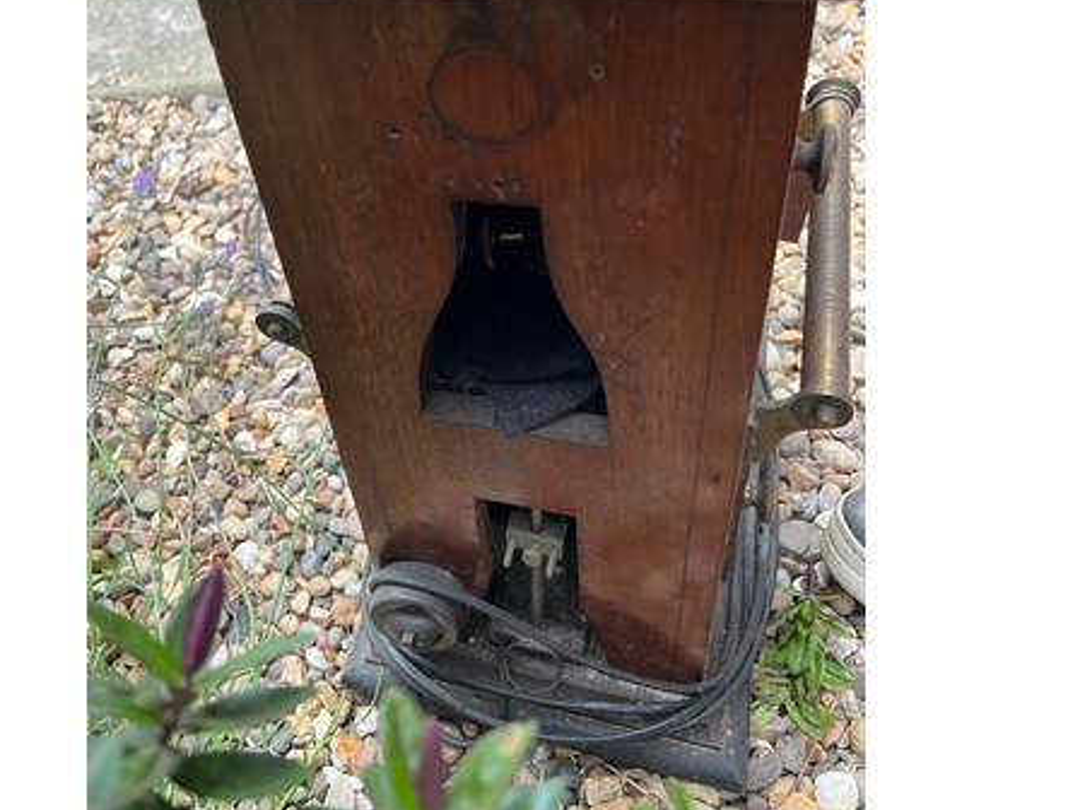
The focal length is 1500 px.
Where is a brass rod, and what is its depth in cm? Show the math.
Pixel: (830, 259)
Edge pixels: (825, 425), (835, 80)
Size in the image = √((835 − 825)² + (425 − 80)²) = 345 px
Real size ≈ 20.1 cm
Distance from the camera = focal length × real size / size in the image = 1500 × 20.1 / 345 = 87.4 cm
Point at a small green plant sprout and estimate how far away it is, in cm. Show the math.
Pixel: (801, 664)
Edge pixels: (794, 724), (813, 570)
Size in the image = √((813 − 794)² + (724 − 570)²) = 155 px
Real size ≈ 10.1 cm
Distance from the camera = focal length × real size / size in the image = 1500 × 10.1 / 155 = 97.7 cm
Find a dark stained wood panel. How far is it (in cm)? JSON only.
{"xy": [611, 242], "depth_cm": 69.5}
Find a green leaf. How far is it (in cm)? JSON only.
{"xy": [401, 758], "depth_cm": 47.4}
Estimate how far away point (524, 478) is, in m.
0.832
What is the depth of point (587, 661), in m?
0.901
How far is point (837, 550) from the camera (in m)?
1.011
